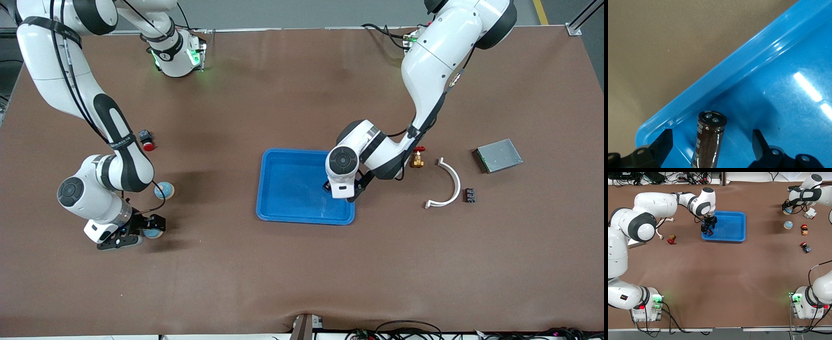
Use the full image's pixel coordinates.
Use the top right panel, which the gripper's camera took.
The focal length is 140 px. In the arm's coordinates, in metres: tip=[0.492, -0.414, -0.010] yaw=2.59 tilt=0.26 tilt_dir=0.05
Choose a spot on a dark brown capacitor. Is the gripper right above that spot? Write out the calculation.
Dark brown capacitor: at (709, 143)
Spot straight below the gripper: (712, 136)
Offset right in the image: about 0.006 m, after correcting for the viewing angle (in raw pixels, the point is left of the landing spot)
Offset up in the image: about 0.014 m, after correcting for the viewing angle (in raw pixels, the point is below the landing spot)
Image right, in the arm's axes = (cos(yaw), sin(yaw)) = (cos(2.59), sin(2.59)) = (-0.852, 0.524)
Image up, in the arm's axes = (-sin(yaw), cos(yaw)) = (-0.524, -0.852)
Move = offset right * image right + offset up * image up = 0.006 * (-0.852, 0.524) + 0.014 * (-0.524, -0.852) = (-0.012, -0.009) m
Target = tip + move = (0.492, -0.414) + (-0.012, -0.009) = (0.480, -0.423) m
Length of the move = sqrt((-0.012)^2 + (-0.009)^2) = 0.015 m
Lined up (within 0.02 m)? 0.015 < 0.02, so yes
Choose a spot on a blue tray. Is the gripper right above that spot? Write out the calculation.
Blue tray: at (748, 67)
Spot straight below the gripper: (712, 136)
Offset right in the image: about 0.040 m
Offset up in the image: about 0.087 m
Image right, in the arm's axes = (cos(yaw), sin(yaw)) = (cos(2.59), sin(2.59)) = (-0.852, 0.524)
Image up, in the arm's axes = (-sin(yaw), cos(yaw)) = (-0.524, -0.852)
Move = offset right * image right + offset up * image up = 0.040 * (-0.852, 0.524) + 0.087 * (-0.524, -0.852) = (-0.080, -0.053) m
Target = tip + move = (0.492, -0.414) + (-0.080, -0.053) = (0.412, -0.467) m
Length of the move = sqrt((-0.080)^2 + (-0.053)^2) = 0.096 m
Lined up (within 0.02 m)? 0.096 >= 0.02, so no
